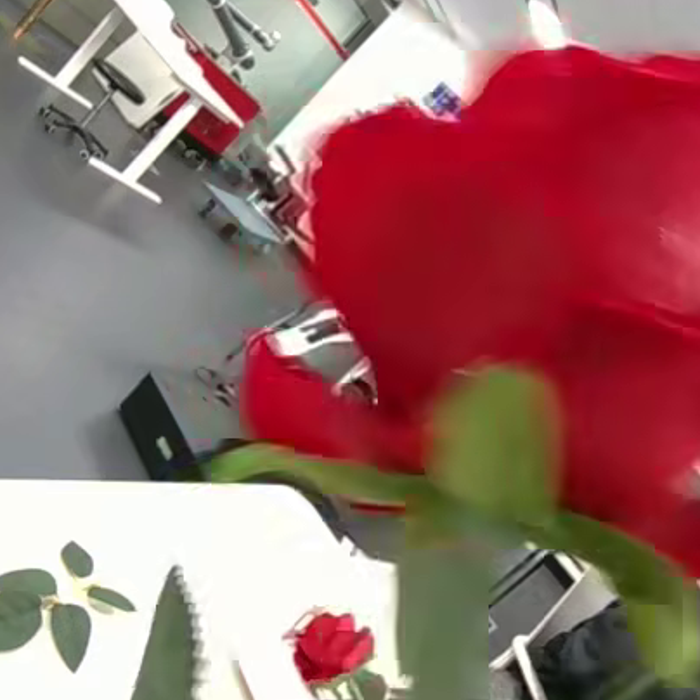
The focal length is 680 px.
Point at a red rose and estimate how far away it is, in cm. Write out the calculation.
Pixel: (326, 647)
Edges: (295, 663), (363, 629)
Apparent span = √((363 − 295)² + (663 − 629)²) = 76 px
Real span ≈ 7.8 cm
Depth = focal length × real span ÷ apparent span = 680 × 7.8 ÷ 76 = 69.8 cm
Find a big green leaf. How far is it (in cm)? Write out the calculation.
Pixel: (16, 619)
Edges: (15, 593), (15, 648)
Apparent span = 648 − 593 = 55 px
Real span ≈ 4.1 cm
Depth = focal length × real span ÷ apparent span = 680 × 4.1 ÷ 55 = 50.7 cm
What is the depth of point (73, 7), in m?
4.53
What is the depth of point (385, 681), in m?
0.76
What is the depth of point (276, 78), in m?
5.47
